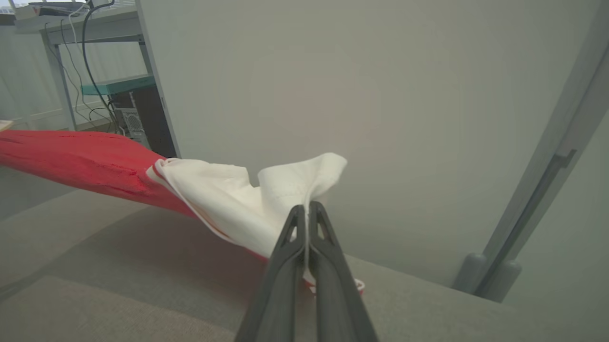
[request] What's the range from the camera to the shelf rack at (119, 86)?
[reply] ~112.4 cm
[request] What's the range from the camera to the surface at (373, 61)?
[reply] ~45.1 cm
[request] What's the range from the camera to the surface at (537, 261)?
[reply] ~48.6 cm
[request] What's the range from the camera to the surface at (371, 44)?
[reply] ~43.8 cm
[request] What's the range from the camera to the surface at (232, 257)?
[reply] ~34.9 cm
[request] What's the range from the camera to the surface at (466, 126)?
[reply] ~43.3 cm
